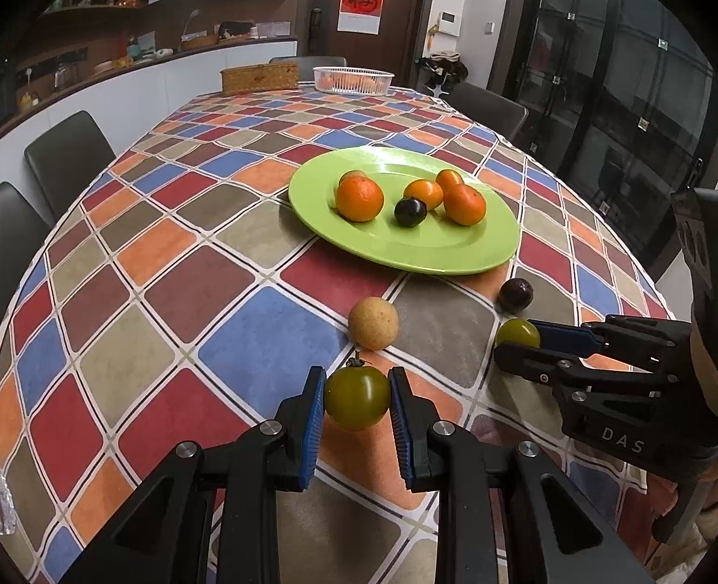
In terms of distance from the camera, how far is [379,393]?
0.105 metres

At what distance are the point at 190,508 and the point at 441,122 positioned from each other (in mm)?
738

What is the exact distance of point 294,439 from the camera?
0.073 m

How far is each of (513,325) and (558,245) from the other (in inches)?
7.84

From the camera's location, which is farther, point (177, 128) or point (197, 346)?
point (177, 128)

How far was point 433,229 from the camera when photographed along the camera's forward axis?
0.241 metres

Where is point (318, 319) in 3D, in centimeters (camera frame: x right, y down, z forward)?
(-2.5, 1.7, 17.1)

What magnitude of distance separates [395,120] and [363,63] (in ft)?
6.580

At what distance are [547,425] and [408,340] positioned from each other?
108mm

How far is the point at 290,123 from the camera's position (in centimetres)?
43.8

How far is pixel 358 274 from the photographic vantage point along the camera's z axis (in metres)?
0.200

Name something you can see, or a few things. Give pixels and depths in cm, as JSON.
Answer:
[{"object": "stem", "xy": [357, 363], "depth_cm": 11.9}]

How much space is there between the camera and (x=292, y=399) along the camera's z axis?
9.4cm

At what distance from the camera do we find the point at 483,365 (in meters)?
0.161

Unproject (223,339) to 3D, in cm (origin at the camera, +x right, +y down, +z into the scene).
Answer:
(-8.1, 2.7, 15.4)

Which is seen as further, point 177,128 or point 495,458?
point 177,128

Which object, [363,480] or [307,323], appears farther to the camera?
[307,323]

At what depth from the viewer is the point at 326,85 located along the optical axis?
28.19 inches
